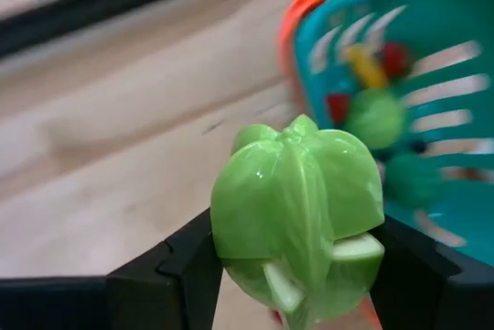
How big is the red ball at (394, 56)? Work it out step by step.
Physical size ≈ 3.0 cm
Opposite edges: (390, 43), (401, 76)
Apparent size = sqrt((401 - 390)^2 + (76 - 43)^2) = 35 px
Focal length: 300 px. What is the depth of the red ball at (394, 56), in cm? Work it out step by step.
Distance from the camera = focal length * physical size / apparent size = 300 * 3.0 / 35 = 25.7 cm
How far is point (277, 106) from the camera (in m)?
0.26
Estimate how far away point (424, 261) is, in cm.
6.6
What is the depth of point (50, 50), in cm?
22.9
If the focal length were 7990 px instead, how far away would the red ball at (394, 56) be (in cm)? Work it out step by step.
Distance from the camera = focal length * physical size / apparent size = 7990 * 3.0 / 35 = 684.9 cm
